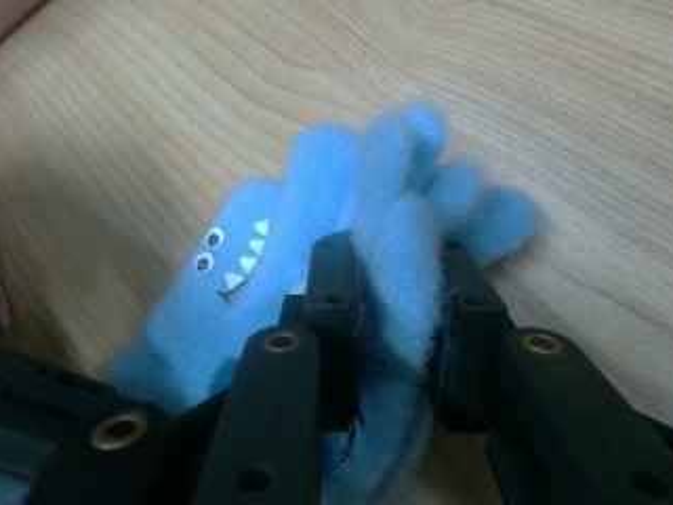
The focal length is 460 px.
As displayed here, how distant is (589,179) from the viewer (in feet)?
0.367

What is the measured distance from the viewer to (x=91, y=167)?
0.553 ft

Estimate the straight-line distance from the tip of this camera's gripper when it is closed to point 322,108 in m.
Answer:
0.064

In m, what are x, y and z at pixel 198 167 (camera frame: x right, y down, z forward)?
(-0.046, -0.028, 0.152)

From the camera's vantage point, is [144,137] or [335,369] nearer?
[335,369]

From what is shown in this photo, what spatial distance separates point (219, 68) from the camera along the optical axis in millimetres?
168

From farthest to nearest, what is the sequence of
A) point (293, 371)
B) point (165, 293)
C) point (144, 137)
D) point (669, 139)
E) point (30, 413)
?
1. point (144, 137)
2. point (165, 293)
3. point (669, 139)
4. point (30, 413)
5. point (293, 371)

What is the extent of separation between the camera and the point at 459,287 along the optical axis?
75 mm

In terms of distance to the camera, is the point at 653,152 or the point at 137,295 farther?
the point at 137,295

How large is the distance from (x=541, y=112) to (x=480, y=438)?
0.085 m

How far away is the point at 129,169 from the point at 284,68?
65 millimetres

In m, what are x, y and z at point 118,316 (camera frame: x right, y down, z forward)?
(-0.066, 0.020, 0.139)

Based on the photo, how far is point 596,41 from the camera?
4.95 inches

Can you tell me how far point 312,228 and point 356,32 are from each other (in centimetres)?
9.1

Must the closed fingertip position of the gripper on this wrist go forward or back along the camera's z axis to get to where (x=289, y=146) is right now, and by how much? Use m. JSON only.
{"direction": "forward", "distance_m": 0.032}

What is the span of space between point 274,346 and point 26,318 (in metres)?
0.124

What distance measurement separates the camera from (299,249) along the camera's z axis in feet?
0.322

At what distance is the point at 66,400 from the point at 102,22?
0.186 meters

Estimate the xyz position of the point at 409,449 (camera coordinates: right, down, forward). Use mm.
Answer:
(13, 35, 81)

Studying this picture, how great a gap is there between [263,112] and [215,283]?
0.070 metres

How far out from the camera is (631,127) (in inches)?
4.47

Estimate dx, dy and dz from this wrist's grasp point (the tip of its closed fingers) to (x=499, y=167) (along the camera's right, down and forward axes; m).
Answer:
(0.033, -0.029, 0.008)

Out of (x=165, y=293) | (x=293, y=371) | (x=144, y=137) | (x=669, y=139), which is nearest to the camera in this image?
(x=293, y=371)

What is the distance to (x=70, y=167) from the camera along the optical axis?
17.2cm

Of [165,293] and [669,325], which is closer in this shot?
[669,325]

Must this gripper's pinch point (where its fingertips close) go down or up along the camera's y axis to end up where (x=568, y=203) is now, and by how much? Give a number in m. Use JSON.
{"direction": "up", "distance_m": 0.019}

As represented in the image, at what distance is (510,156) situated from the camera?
0.396 ft
